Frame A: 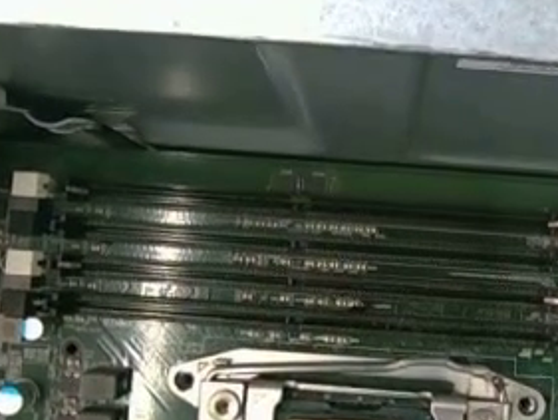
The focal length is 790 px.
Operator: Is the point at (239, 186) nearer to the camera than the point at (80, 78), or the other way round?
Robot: That's the point at (80, 78).
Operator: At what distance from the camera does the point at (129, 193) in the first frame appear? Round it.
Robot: Its depth is about 22 cm.
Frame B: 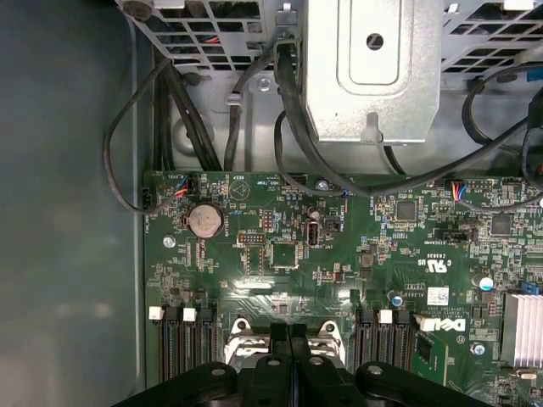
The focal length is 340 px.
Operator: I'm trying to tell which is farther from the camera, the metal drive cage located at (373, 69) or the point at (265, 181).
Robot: The point at (265, 181) is farther.
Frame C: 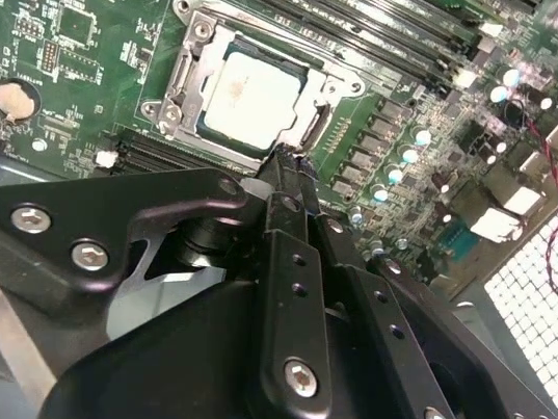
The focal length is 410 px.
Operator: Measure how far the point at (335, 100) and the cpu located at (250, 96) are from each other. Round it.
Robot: It comes to 4 cm.
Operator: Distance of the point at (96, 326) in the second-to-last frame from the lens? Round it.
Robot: Estimated at 16 cm.
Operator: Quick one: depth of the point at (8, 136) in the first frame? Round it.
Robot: About 23 cm.
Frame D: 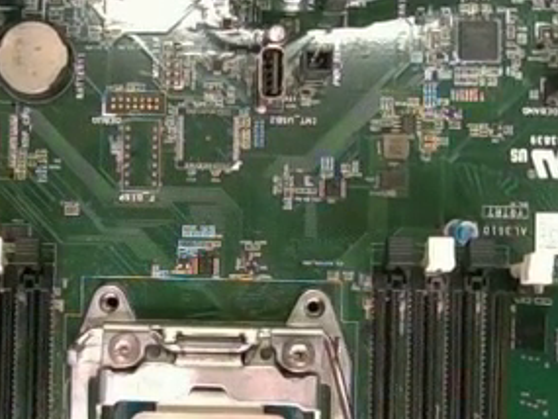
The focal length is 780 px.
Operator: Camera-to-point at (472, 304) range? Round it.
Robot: Its depth is about 21 cm.
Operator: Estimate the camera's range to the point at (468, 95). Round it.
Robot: I'd say 22 cm.
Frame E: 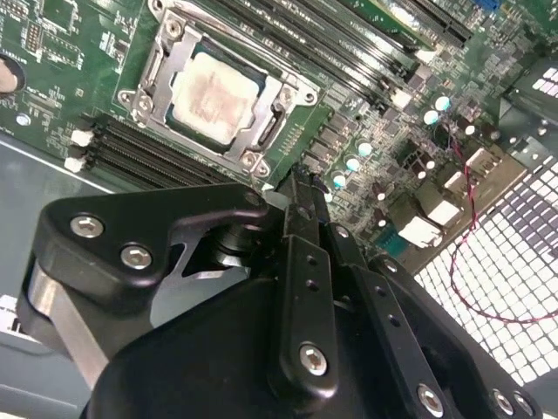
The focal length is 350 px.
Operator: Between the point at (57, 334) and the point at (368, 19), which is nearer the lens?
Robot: The point at (57, 334).
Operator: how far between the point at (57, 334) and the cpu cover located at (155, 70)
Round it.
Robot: Best guess: 16 cm.
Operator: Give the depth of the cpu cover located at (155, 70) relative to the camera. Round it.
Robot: Depth: 19 cm.
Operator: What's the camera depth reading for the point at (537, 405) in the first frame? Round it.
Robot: Close to 21 cm.
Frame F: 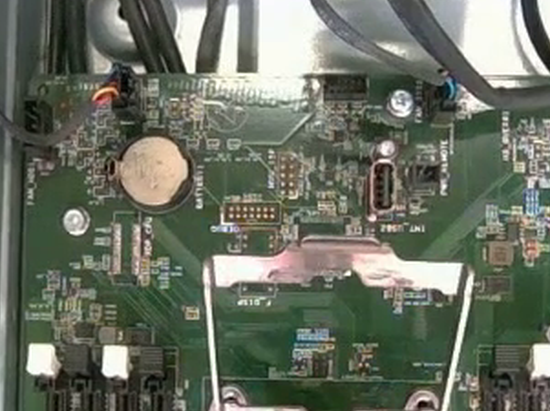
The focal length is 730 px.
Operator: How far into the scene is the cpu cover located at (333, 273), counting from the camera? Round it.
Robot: It's about 21 cm away.
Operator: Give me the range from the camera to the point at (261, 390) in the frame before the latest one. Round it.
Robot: 6 cm.
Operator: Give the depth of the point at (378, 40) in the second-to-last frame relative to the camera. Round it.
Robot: I'd say 18 cm.
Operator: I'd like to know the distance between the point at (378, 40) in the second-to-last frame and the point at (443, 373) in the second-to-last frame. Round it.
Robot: Best guess: 16 cm.
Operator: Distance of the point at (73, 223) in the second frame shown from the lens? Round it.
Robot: It's roughly 14 cm from the lens.
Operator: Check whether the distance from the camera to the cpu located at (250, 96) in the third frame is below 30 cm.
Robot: yes
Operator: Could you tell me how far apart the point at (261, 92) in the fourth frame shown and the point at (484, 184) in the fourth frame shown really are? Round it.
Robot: Best guess: 7 cm.
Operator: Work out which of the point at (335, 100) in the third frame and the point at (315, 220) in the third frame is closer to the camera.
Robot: Closer: the point at (315, 220) in the third frame
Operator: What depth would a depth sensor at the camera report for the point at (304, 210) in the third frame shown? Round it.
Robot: 12 cm or so.
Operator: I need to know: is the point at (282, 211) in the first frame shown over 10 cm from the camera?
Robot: yes
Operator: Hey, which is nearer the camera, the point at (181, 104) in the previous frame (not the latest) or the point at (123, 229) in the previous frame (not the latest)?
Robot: The point at (123, 229) in the previous frame (not the latest) is closest.
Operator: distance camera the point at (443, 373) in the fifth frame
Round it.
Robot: Depth: 9 cm.
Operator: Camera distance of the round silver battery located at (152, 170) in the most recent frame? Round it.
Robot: Roughly 21 cm.
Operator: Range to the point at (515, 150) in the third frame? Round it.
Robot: About 23 cm.
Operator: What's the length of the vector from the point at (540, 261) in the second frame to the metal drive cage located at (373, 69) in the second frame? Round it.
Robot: ~17 cm
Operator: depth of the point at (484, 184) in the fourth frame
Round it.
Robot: It's roughly 22 cm from the lens.
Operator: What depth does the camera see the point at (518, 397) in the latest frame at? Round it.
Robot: About 20 cm from the camera.
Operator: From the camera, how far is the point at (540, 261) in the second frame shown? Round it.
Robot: Close to 20 cm.
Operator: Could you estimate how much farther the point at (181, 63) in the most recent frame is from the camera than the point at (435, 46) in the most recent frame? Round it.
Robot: About 6 cm further away.
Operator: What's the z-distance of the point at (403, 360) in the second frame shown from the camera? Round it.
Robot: It's roughly 21 cm from the lens.
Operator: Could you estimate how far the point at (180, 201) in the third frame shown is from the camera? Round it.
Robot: I'd estimate 9 cm.
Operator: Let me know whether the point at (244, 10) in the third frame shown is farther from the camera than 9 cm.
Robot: yes
